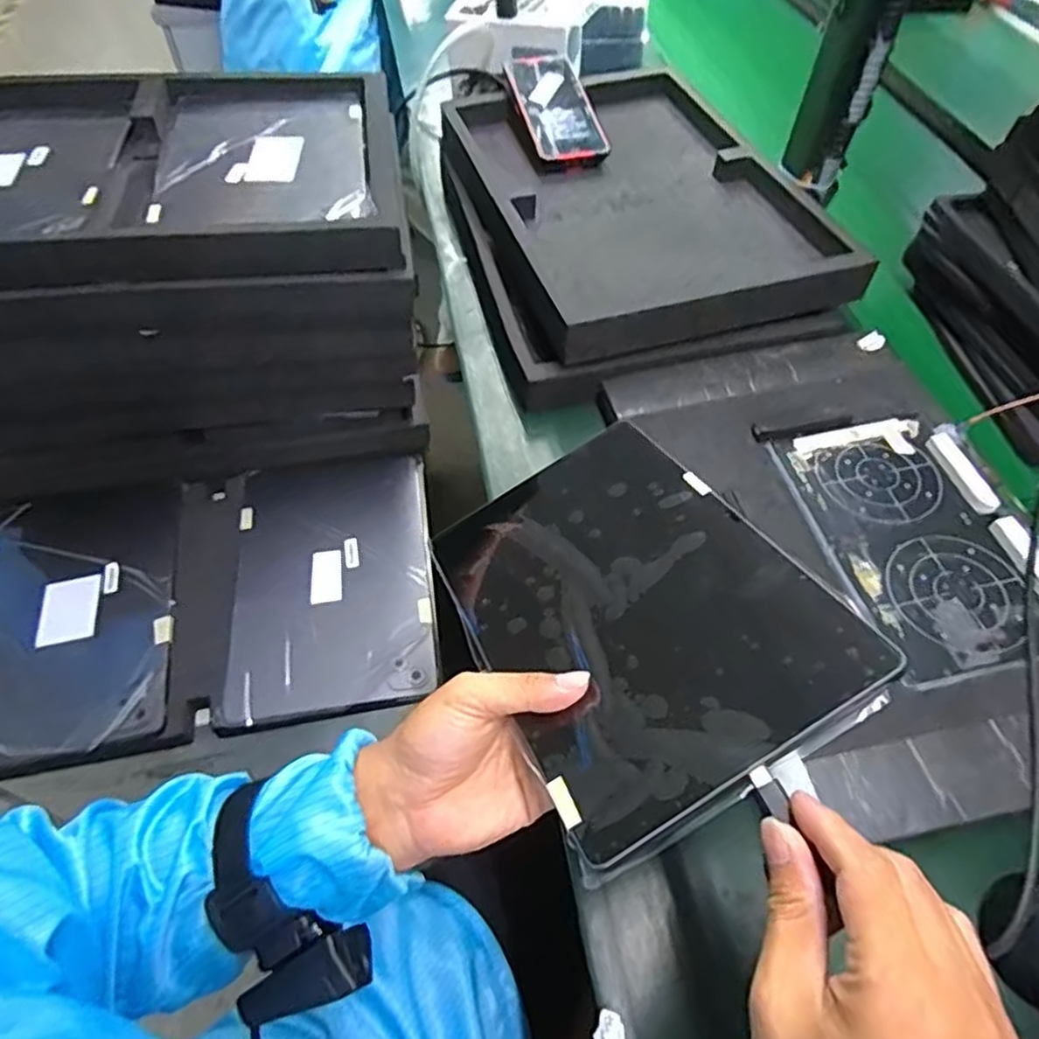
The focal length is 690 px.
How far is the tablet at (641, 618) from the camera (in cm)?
39.1
